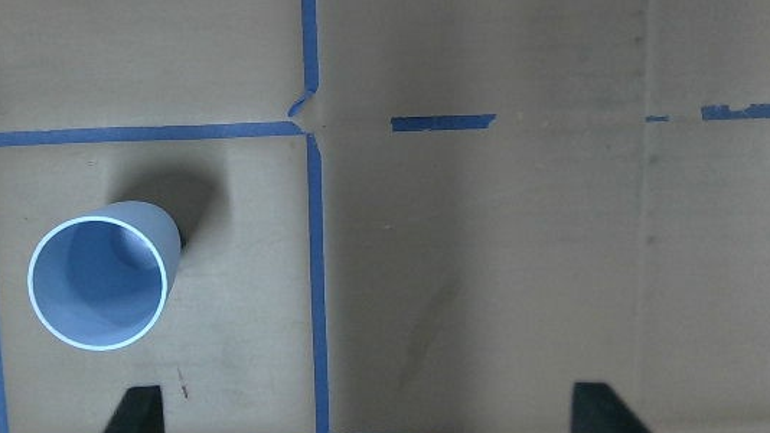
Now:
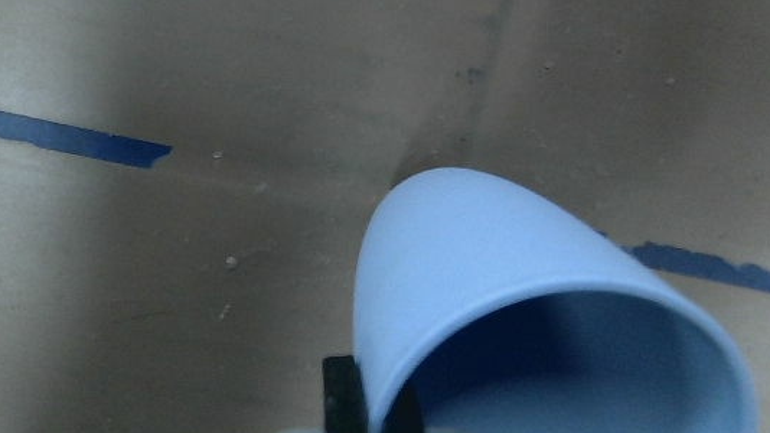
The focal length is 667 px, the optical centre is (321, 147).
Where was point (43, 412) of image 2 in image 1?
[455, 270]
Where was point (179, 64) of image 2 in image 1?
[492, 72]
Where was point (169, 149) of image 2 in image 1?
[495, 115]
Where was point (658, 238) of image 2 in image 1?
[756, 101]
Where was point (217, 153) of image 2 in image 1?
[519, 112]
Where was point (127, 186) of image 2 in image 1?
[478, 140]
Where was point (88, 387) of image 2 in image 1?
[476, 251]
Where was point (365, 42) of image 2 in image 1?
[581, 38]
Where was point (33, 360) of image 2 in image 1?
[446, 243]
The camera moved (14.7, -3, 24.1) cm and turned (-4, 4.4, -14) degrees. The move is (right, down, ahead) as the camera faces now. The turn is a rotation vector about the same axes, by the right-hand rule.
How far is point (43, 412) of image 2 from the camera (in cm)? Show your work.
In image 1: (455, 270)
Lens distortion: small
Without the rotation = (455, 270) rotated by (4, -4.4, 14) degrees = (374, 244)
Parallax in x = 374 − 43 = 331 px
Pixels from centre = 374 − 321 = 53 px
Depth = (focal length × move right − pixels from centre × move ahead) / parallax = (667 × 14.7 − 53 × 24.1) / 331 = (9804.9 − 1277.3) / 331 = 8527.6 / 331 = 25.8 cm
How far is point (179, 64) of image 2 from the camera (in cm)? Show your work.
In image 1: (492, 72)
Lens distortion: small
Without the rotation = (492, 72) rotated by (4, -4.4, 14) degrees = (458, 64)
Parallax in x = 458 − 179 = 279 px
Pixels from centre = 458 − 321 = 137 px
Depth = (focal length × move right − pixels from centre × move ahead) / parallax = (667 × 14.7 − 137 × 24.1) / 279 = (9804.9 − 3301.7) / 279 = 6503.2 / 279 = 23.3 cm
